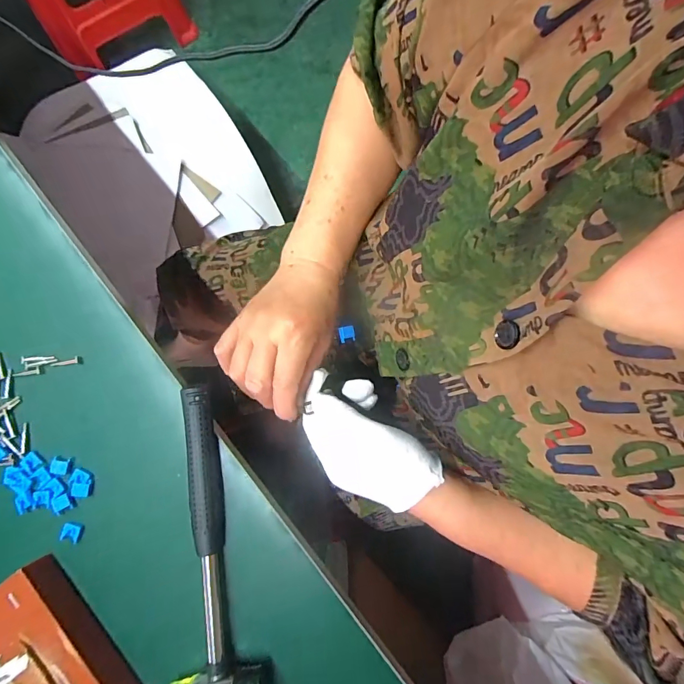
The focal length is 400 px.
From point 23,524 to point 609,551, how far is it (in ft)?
1.420

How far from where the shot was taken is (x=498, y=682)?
2.028 ft

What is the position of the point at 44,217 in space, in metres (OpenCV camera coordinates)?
(-0.271, -0.113, 0.366)

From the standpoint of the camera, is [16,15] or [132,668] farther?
[16,15]

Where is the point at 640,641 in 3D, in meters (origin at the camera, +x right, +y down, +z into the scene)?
(0.208, 0.209, 0.280)

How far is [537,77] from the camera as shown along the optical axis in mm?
187

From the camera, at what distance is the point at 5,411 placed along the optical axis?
34.2 centimetres

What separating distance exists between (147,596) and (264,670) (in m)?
0.109

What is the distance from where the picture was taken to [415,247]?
0.899ft

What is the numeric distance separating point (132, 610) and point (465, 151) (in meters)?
0.410

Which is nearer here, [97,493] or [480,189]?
[480,189]

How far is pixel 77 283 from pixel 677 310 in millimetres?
425

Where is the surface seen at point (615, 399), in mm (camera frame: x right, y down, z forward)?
(128, 27, 188)

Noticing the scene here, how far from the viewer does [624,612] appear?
29.9 centimetres

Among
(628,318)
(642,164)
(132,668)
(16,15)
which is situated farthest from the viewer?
(16,15)

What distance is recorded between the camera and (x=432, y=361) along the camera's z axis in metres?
0.282

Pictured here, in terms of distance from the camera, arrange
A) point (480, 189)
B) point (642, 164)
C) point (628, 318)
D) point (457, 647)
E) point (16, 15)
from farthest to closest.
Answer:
1. point (16, 15)
2. point (457, 647)
3. point (480, 189)
4. point (628, 318)
5. point (642, 164)

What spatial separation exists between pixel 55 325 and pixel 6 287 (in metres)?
0.060

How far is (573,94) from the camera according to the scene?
0.176m

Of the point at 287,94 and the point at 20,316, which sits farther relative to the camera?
the point at 287,94

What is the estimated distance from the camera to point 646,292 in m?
0.169

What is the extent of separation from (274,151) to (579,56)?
1.177 meters

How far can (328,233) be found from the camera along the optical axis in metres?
0.371
